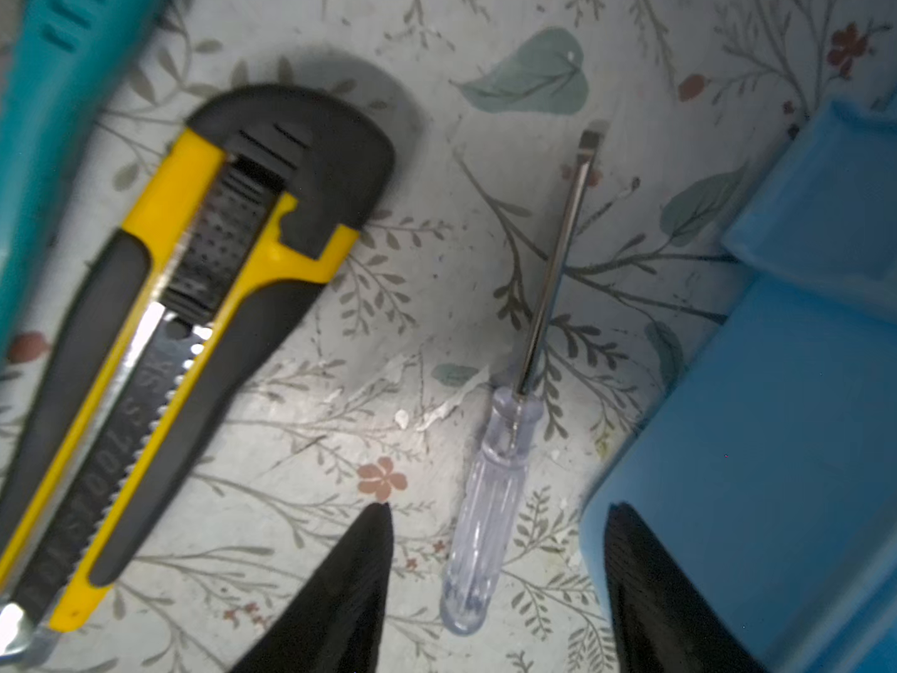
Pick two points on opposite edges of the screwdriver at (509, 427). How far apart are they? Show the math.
True span ≈ 15.6 cm
Edges: (458, 633), (583, 132)
Span in the image = √((583 − 458)² + (633 − 132)²) = 516 px
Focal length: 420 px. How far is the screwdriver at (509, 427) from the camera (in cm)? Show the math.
Depth = focal length × true span ÷ span in the image = 420 × 15.6 ÷ 516 = 12.7 cm
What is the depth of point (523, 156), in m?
0.112
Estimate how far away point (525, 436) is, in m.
0.133
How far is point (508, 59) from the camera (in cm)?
10.5
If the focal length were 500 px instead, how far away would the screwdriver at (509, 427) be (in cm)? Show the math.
Depth = focal length × true span ÷ span in the image = 500 × 15.6 ÷ 516 = 15.1 cm
